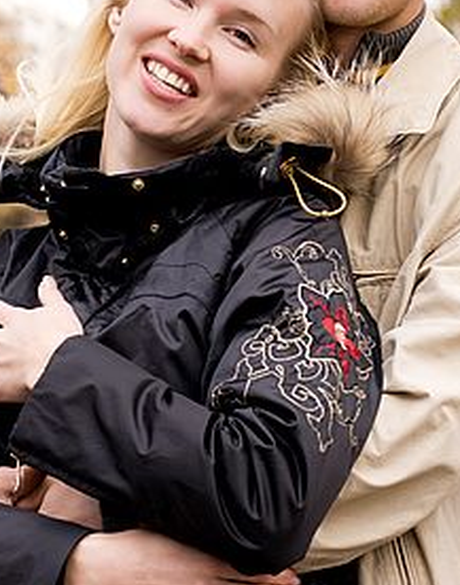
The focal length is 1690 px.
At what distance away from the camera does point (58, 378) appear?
87.7 inches

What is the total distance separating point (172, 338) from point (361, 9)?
0.74m

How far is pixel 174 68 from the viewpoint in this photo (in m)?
2.49

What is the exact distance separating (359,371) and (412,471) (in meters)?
0.16

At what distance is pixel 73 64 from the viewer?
2.80m

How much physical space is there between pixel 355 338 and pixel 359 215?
13.9 inches

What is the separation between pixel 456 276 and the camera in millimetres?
2469

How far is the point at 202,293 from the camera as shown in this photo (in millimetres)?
2330

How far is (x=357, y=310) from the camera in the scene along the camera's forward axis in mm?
2402

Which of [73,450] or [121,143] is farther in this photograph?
[121,143]

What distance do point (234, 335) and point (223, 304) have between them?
0.05m

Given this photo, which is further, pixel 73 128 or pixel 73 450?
pixel 73 128

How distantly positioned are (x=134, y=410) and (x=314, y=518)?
0.89ft

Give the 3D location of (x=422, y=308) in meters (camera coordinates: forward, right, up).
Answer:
(2.46, 0.28, -0.02)

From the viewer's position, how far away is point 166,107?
8.20ft

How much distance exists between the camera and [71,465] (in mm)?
2201

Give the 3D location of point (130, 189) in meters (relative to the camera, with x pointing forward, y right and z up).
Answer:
(2.45, -0.14, 0.15)

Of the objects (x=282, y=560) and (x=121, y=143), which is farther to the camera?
(x=121, y=143)

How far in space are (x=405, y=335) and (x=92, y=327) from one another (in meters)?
0.45

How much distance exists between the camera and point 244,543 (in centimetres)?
216

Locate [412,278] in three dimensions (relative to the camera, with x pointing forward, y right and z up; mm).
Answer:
(2530, 273, 21)
